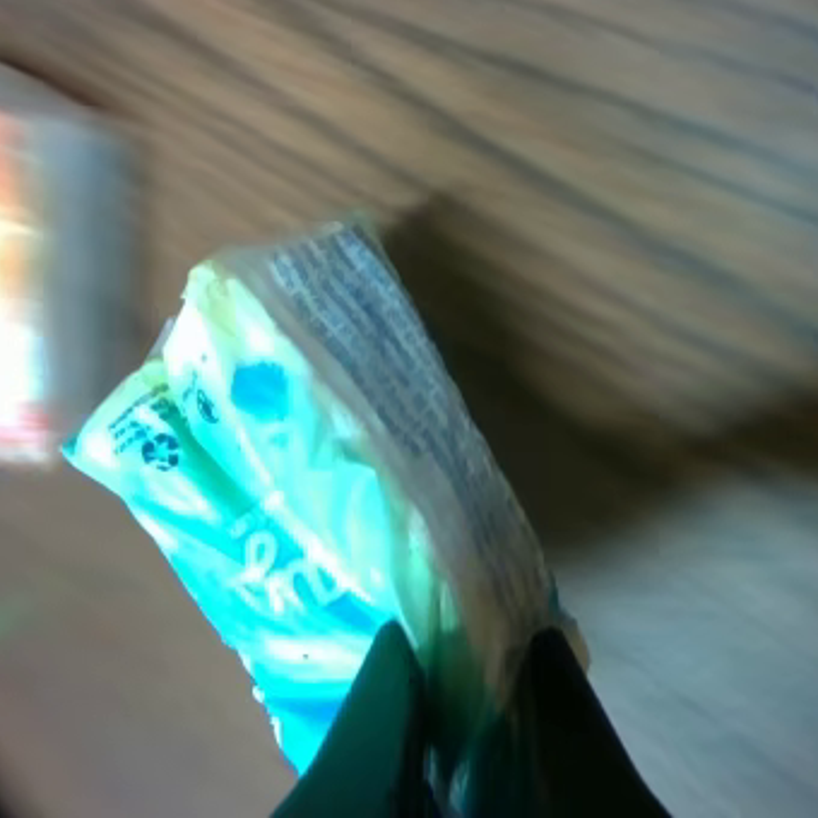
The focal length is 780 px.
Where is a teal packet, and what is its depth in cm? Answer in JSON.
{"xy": [289, 448], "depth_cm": 8.4}
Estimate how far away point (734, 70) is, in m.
0.09
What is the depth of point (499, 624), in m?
0.08
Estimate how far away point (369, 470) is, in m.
0.08
